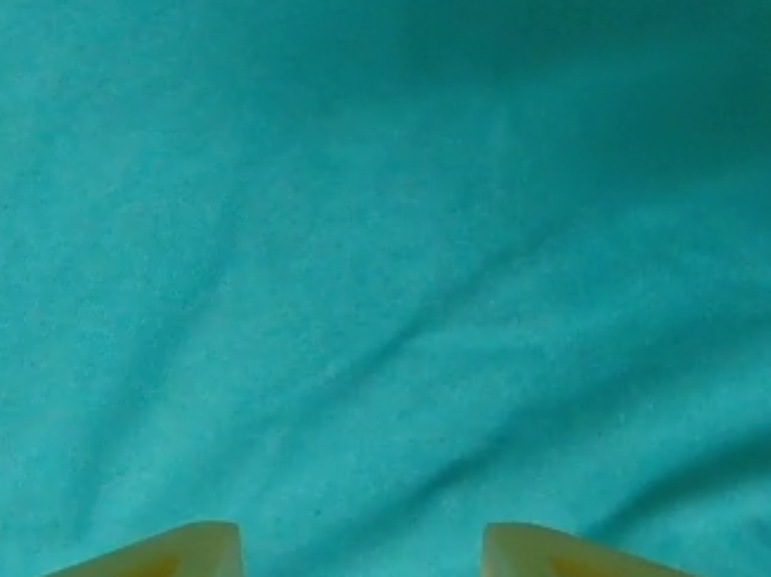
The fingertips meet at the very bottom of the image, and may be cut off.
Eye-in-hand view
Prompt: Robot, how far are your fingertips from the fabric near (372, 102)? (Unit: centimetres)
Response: Approximately 7.5 centimetres.

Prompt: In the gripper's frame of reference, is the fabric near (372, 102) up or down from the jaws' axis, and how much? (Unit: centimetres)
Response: Up by 2.5 centimetres.

